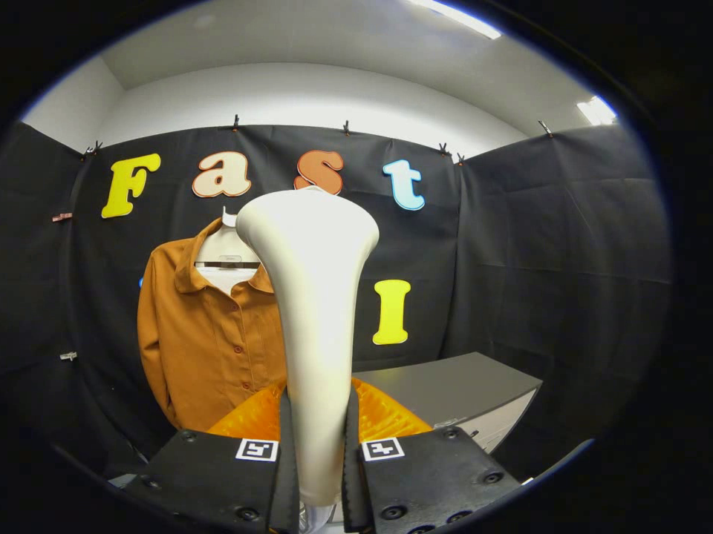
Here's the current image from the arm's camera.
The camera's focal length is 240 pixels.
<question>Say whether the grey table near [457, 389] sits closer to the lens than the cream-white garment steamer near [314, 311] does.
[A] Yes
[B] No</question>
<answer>B</answer>
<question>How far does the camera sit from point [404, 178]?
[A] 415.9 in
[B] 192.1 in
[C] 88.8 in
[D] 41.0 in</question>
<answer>D</answer>
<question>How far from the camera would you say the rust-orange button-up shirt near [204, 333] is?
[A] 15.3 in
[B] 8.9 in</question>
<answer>A</answer>
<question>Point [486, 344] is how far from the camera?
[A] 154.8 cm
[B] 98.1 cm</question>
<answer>B</answer>
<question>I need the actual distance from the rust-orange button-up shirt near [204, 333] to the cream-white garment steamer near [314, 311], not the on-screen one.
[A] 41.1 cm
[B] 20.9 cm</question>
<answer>A</answer>
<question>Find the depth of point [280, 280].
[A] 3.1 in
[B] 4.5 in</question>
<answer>B</answer>
